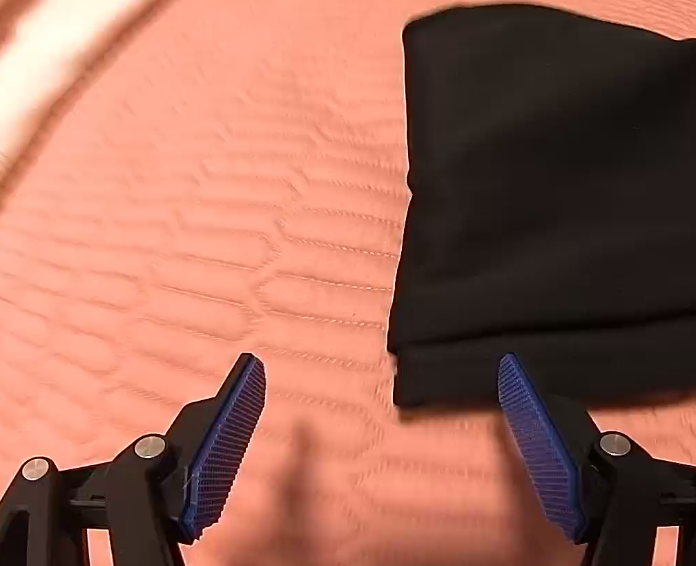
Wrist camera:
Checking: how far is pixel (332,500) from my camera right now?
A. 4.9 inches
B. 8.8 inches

A.

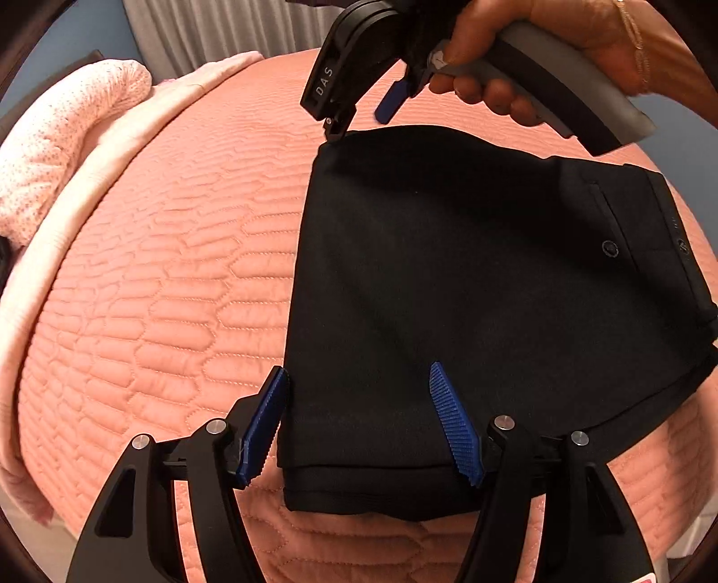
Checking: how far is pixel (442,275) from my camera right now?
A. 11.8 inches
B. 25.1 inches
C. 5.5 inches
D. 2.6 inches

C.

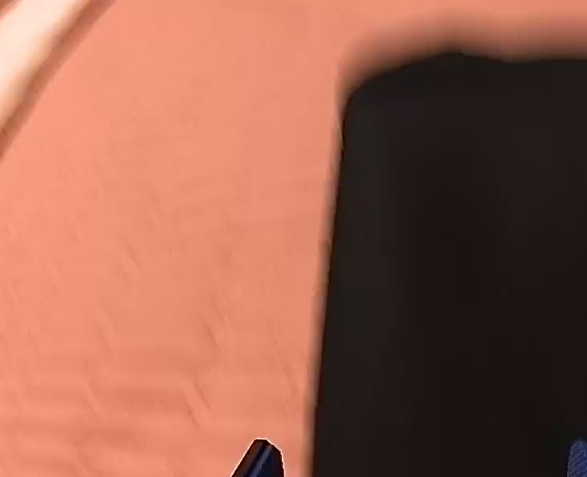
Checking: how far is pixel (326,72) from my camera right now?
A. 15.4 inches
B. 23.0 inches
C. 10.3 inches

C.

